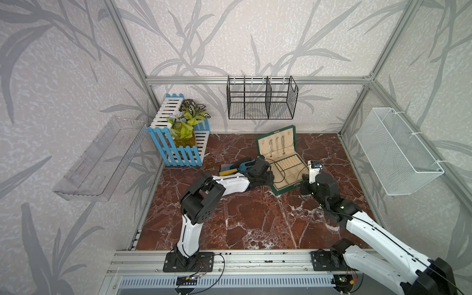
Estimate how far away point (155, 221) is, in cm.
86.1
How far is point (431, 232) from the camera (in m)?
0.675
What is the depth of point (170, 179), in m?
1.012
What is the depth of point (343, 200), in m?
0.605
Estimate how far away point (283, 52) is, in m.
0.879
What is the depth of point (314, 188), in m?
0.687
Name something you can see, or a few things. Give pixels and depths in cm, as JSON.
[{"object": "black wire basket", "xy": [248, 98], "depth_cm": 107.5}, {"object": "artificial plant in amber vase", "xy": [183, 122], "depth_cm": 89.9}, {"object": "aluminium front rail", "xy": [136, 262], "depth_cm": 76.3}, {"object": "white mesh basket", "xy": [404, 166], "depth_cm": 63.5}, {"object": "blue white picket fence planter", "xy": [160, 131], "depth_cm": 86.7}]
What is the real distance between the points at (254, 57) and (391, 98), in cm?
67.5
